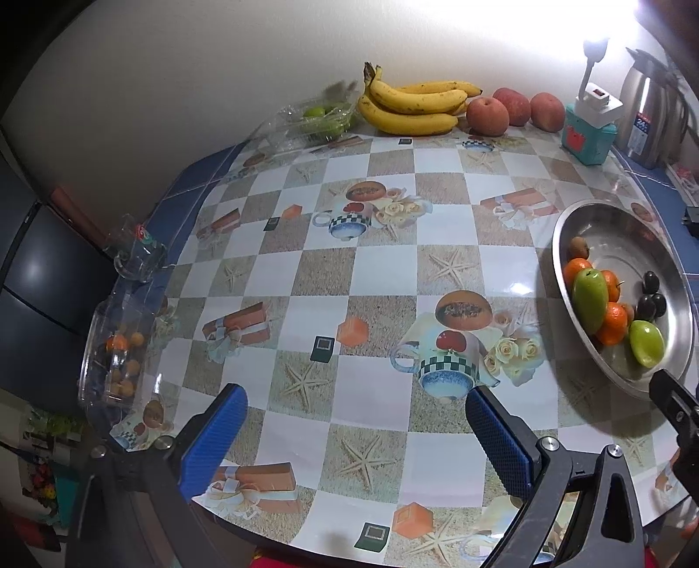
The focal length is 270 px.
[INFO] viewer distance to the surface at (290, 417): 22.2 centimeters
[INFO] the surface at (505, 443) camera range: 7.1 centimeters
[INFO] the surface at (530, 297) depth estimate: 21.4 centimeters
